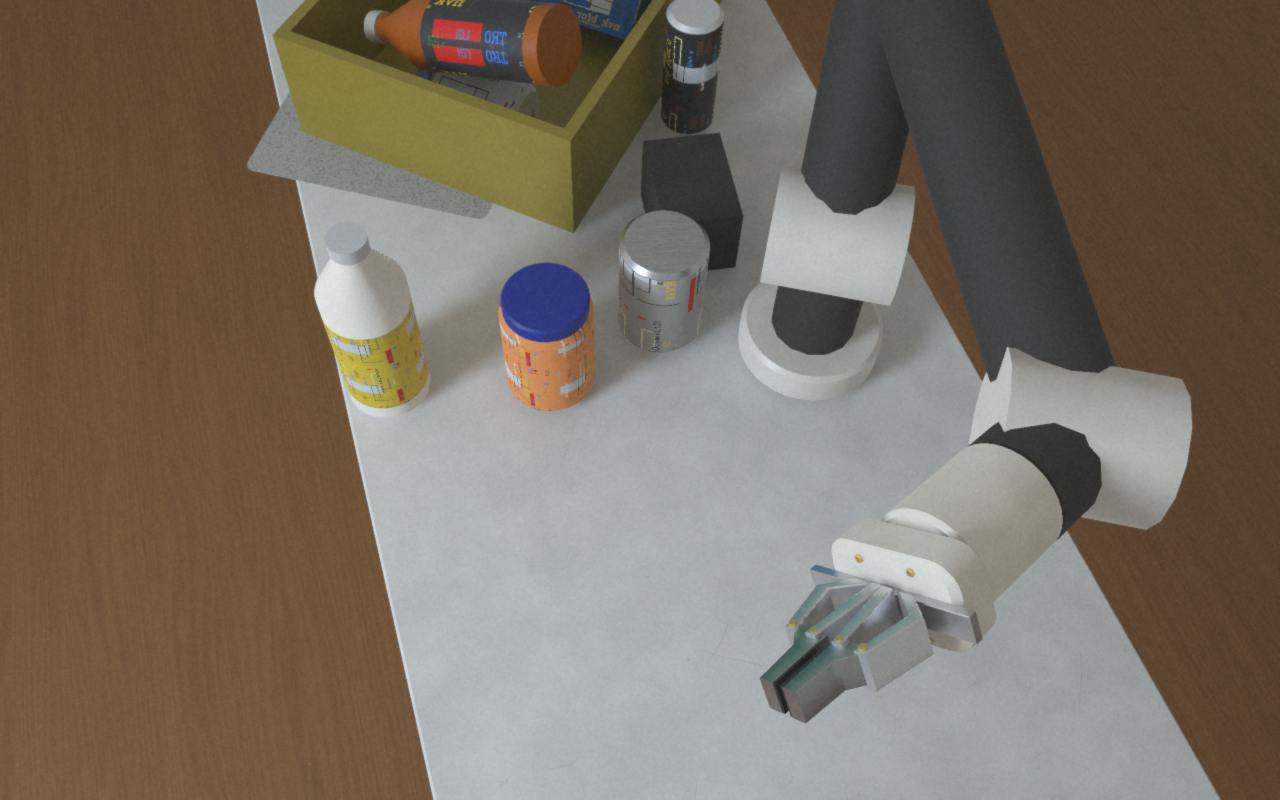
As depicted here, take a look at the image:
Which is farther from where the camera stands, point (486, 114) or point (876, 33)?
point (486, 114)

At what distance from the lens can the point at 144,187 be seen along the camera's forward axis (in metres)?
2.087

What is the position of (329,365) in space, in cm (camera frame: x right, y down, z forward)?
(-51.9, -5.8, 189.2)

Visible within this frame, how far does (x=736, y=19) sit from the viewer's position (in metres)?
1.228

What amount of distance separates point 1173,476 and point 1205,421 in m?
1.397

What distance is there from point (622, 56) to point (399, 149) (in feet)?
0.761

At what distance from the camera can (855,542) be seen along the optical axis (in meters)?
0.602

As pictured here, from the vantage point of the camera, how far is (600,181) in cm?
108.1

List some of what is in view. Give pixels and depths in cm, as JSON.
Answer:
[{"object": "jar", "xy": [548, 336], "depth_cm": 86.7}, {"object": "bottle", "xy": [371, 324], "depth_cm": 84.3}]

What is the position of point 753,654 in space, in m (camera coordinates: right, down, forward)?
(0.086, 0.192, 0.853)

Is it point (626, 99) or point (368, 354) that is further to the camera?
point (626, 99)

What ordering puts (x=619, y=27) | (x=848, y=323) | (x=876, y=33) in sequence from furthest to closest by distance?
(x=619, y=27)
(x=848, y=323)
(x=876, y=33)

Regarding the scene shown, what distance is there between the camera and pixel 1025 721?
0.832 m

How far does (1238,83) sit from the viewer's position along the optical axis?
7.572 feet

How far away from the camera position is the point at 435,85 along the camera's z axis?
0.993m

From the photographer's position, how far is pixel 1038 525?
60.6cm

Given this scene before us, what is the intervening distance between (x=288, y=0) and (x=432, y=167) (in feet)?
1.039

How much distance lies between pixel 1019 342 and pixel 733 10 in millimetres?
698
